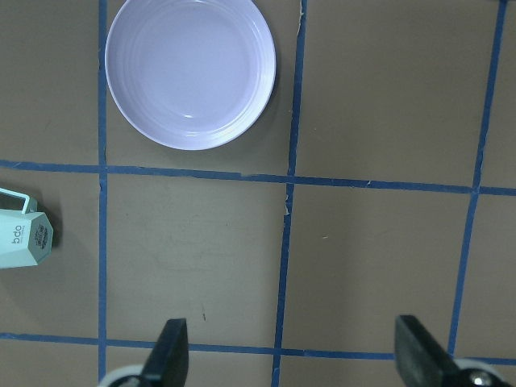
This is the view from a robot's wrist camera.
<question>How far would my fingertips travel in a straight line to get to the cup (cm)?</question>
<answer>39.9</answer>
